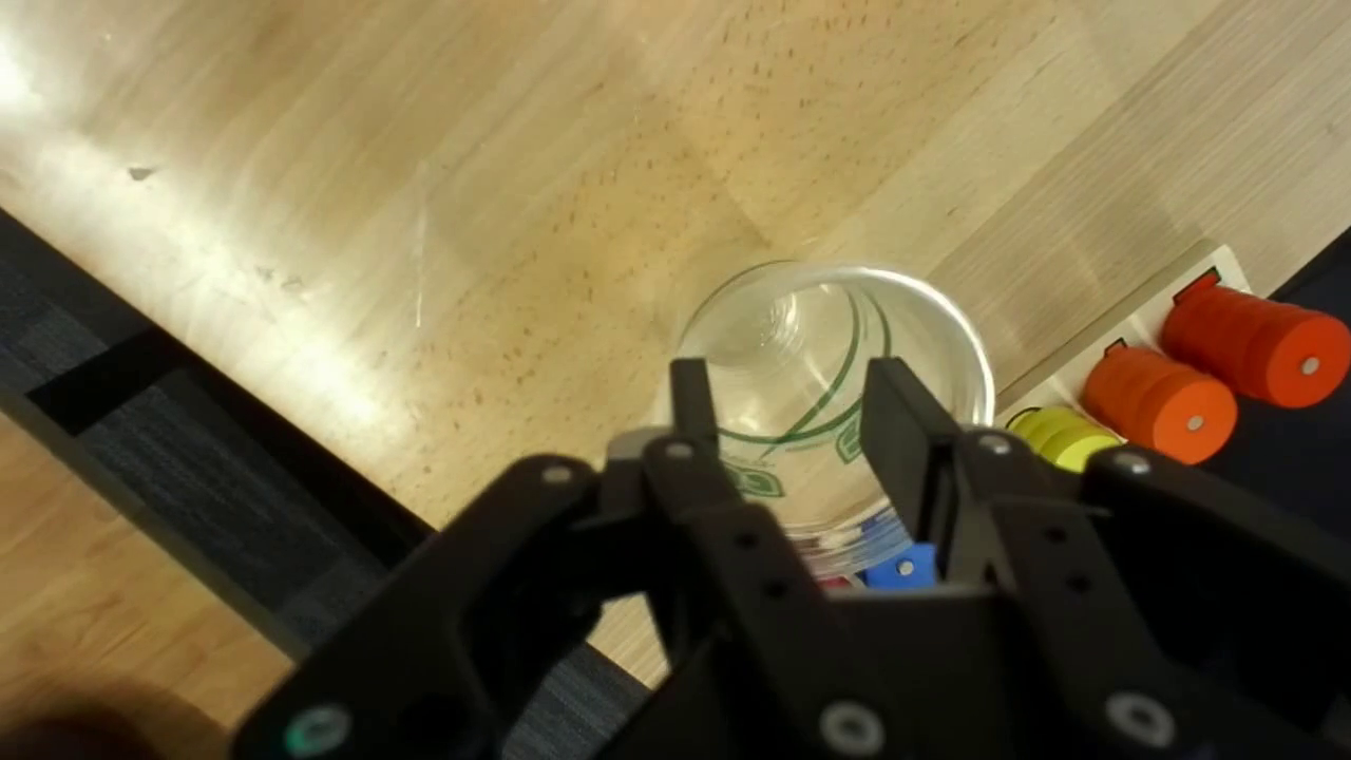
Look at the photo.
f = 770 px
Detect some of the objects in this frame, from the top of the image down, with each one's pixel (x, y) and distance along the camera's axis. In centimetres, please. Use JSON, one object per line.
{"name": "orange cylinder", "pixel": [1282, 355], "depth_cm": 28.3}
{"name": "orange cylinder", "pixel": [1154, 400], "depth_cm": 30.0}
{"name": "yellow cylinder", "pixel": [1062, 436], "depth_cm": 31.3}

